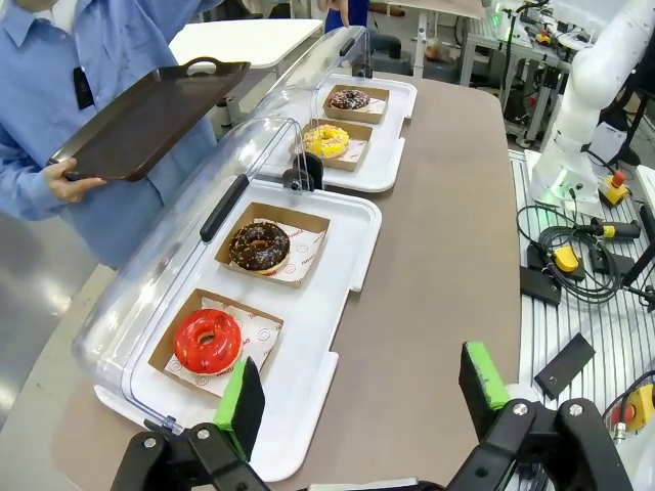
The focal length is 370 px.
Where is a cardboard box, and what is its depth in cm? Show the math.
Location: (312, 224)
Edge pixels: (229, 231), (318, 254)
Size in the image = √((318 − 229)² + (254 − 231)²) = 92 px
True size ≈ 14.5 cm
Distance = focal length × true size ÷ size in the image = 370 × 14.5 ÷ 92 = 58.3 cm
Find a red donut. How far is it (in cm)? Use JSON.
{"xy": [208, 337], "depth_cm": 45.9}
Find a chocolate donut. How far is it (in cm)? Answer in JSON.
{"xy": [260, 246], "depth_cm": 54.6}
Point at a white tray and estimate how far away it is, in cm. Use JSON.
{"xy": [299, 370], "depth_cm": 45.0}
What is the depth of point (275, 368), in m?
0.45
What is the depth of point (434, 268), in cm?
56.0
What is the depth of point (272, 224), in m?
0.57
